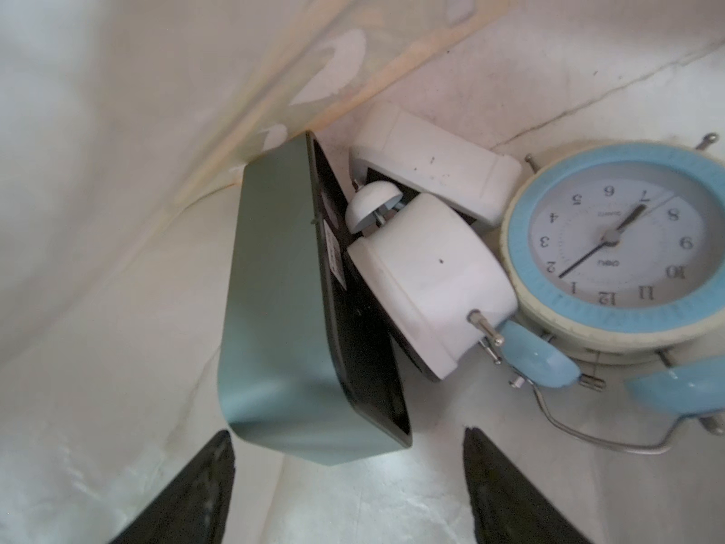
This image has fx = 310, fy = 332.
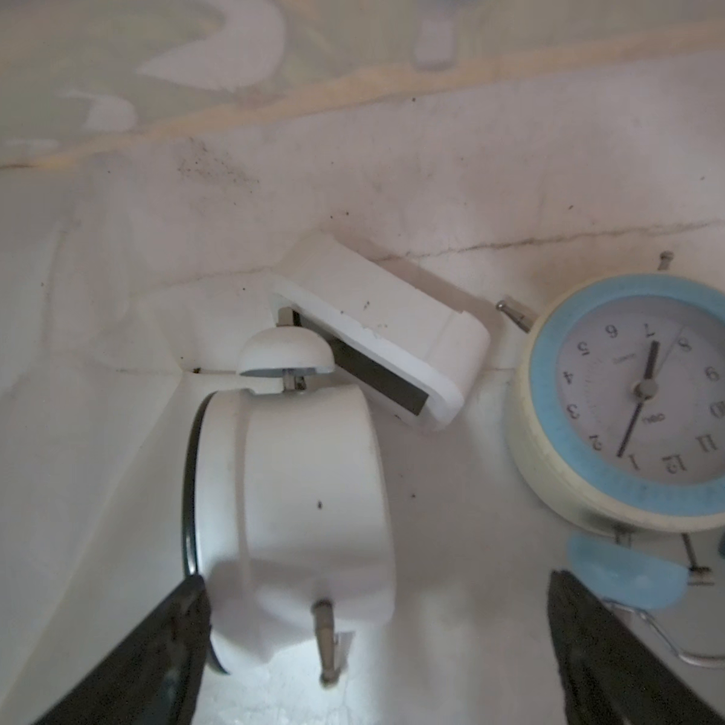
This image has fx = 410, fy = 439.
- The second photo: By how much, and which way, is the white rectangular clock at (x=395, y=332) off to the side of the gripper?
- 0.007 m right
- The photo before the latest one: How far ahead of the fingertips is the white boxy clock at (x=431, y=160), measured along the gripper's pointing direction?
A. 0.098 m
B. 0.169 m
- A
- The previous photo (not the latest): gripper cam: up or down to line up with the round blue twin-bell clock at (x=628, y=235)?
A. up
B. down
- A
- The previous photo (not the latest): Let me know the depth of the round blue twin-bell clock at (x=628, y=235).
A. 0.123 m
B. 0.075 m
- A
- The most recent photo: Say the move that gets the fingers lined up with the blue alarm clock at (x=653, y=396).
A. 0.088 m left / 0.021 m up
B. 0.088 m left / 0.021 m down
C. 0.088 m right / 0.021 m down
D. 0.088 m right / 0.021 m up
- D
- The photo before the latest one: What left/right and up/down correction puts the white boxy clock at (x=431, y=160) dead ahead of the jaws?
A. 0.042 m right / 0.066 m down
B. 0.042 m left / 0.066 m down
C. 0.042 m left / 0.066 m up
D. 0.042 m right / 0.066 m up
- D
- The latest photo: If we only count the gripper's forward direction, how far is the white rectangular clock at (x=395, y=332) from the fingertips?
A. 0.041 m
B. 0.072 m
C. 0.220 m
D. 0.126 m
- B
